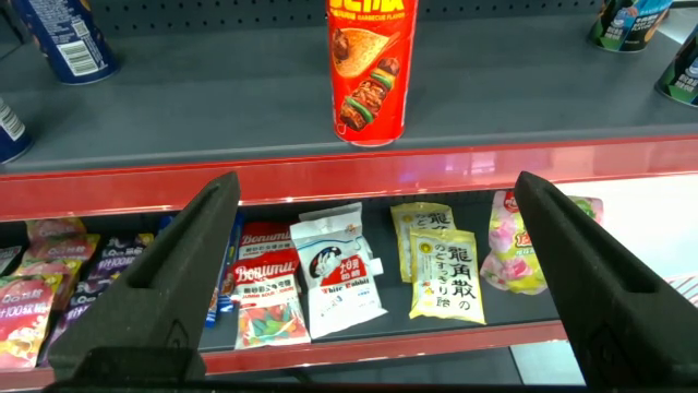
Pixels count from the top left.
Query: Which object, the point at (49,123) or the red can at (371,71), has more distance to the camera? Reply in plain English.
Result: The point at (49,123) is the farther one.
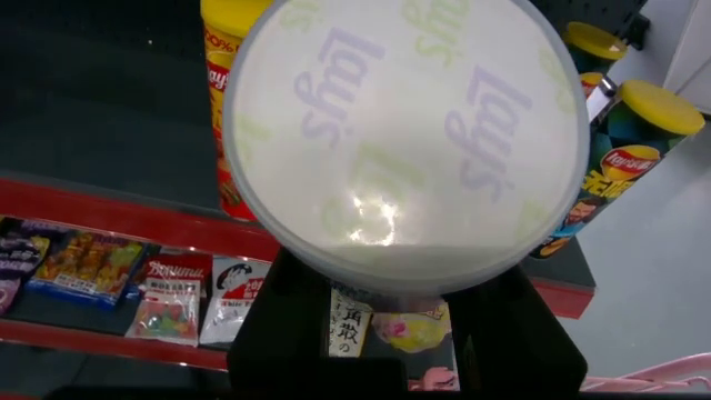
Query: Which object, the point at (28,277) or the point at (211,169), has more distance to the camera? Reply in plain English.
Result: The point at (28,277) is the farther one.
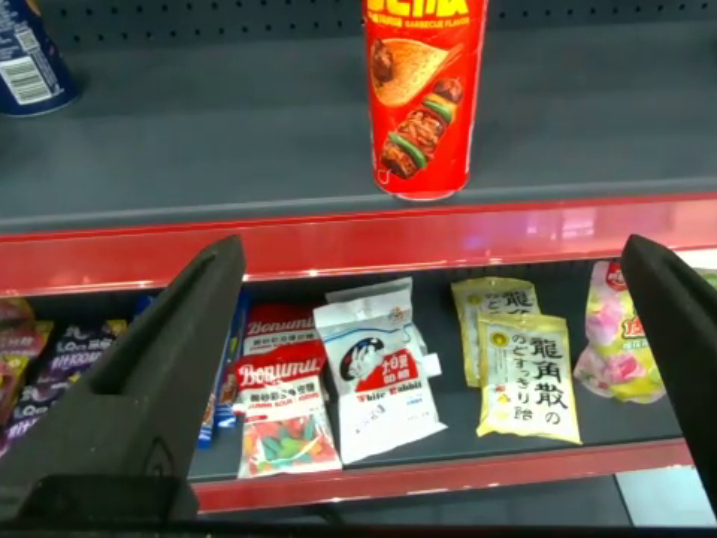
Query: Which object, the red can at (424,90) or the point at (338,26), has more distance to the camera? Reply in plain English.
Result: The point at (338,26) is the farther one.
